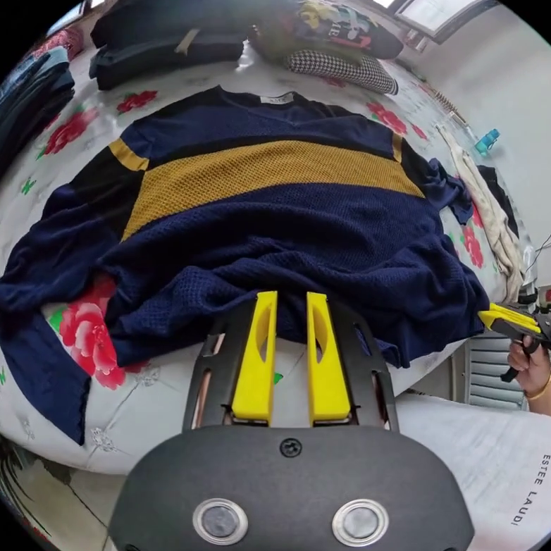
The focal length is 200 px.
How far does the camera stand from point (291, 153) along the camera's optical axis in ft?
0.96

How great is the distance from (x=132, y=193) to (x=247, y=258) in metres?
0.19

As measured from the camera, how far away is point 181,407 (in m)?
0.18

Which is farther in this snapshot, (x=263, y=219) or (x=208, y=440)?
(x=263, y=219)

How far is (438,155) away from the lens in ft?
1.64

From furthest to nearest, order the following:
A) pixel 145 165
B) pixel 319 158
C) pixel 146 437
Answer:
1. pixel 319 158
2. pixel 145 165
3. pixel 146 437

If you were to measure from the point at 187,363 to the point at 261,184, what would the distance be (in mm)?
247

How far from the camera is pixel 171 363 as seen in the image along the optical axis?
19.5 centimetres

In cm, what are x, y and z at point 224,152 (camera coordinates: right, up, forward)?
(-8.0, 18.5, 26.6)

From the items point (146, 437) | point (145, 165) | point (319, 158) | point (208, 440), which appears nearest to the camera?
point (208, 440)

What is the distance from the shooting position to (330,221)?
257 mm

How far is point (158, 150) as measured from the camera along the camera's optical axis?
24.5cm

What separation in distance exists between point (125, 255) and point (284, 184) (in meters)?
0.22

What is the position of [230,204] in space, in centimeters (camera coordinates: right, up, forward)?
(-5.2, 8.1, 21.9)

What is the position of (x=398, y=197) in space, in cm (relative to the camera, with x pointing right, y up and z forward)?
(24.2, 16.3, 33.5)

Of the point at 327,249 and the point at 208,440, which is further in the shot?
the point at 327,249

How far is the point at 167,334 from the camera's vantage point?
187 mm

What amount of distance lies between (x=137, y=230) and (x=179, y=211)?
59 mm

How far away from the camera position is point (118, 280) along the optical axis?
17.7 cm

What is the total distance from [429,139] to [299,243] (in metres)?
0.79

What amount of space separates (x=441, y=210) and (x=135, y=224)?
2.126 feet

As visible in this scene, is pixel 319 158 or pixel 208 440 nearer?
pixel 208 440

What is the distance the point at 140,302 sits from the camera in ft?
0.61
